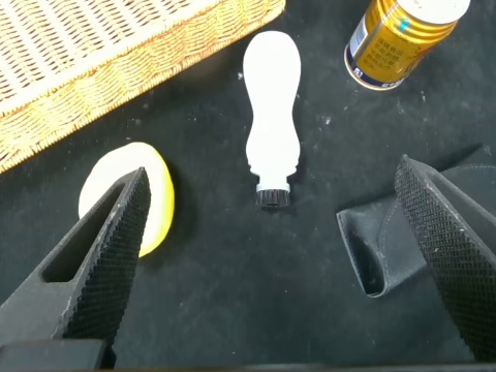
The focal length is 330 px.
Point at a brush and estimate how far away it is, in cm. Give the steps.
Location: (271, 93)
Edge pixels: (271, 31), (271, 206)
Apparent size = 206 − 31 = 175 px
Real size ≈ 15.2 cm
Distance = focal length × real size ÷ apparent size = 330 × 15.2 ÷ 175 = 28.7 cm
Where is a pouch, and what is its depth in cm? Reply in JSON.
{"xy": [407, 248], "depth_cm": 24.9}
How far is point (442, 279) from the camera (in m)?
0.09
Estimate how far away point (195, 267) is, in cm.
26.8
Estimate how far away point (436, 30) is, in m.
0.24
